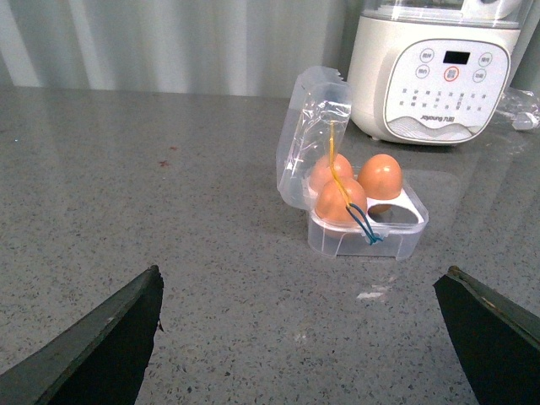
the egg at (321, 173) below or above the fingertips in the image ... above
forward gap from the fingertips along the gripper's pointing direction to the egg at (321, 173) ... 0.186 m
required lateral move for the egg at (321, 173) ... right
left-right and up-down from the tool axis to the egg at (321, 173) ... 0.036 m to the right, 0.049 m down
